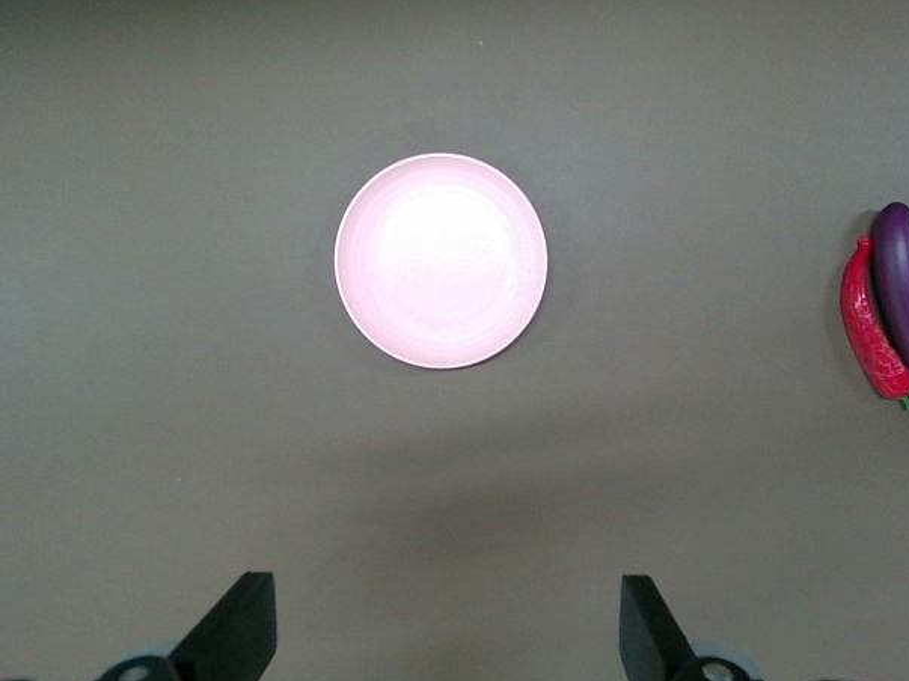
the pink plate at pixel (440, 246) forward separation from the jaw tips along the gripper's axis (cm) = 40.5
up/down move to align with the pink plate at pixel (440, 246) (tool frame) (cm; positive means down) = -14.2
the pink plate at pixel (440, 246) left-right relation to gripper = left
